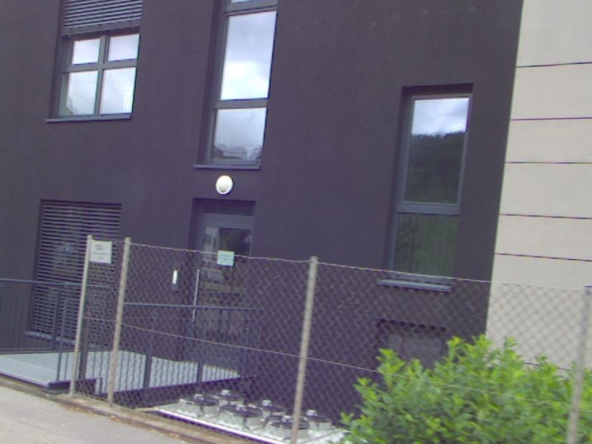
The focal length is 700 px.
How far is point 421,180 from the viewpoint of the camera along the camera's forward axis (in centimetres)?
1212

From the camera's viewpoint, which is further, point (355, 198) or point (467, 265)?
point (355, 198)

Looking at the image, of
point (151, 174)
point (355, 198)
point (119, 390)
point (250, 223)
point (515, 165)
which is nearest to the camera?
point (119, 390)

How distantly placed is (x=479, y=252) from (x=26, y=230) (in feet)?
27.1

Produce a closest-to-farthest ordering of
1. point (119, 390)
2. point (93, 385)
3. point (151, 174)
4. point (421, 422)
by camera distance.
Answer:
point (421, 422) → point (93, 385) → point (119, 390) → point (151, 174)

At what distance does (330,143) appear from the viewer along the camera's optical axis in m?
10.1

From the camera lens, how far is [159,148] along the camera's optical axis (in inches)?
452

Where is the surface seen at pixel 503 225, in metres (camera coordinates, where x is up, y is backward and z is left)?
(-0.06, -8.86, -2.47)

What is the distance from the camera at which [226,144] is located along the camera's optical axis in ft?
39.9

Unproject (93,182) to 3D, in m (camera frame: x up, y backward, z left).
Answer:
(0.67, -12.17, 3.57)

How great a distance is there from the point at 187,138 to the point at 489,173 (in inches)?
186

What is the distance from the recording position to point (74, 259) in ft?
48.4

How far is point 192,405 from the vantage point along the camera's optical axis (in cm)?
784

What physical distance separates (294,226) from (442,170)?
122 inches

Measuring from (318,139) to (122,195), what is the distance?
12.2 ft

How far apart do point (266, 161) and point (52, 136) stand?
15.2ft

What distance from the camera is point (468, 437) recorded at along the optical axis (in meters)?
5.05

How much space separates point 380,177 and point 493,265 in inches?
73.2

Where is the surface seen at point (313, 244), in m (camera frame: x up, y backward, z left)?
(-0.31, -10.00, -0.24)

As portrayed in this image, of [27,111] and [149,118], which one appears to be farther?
[27,111]

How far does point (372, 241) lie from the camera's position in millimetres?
9618

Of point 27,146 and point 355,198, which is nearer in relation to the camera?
point 355,198

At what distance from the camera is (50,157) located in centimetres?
1265
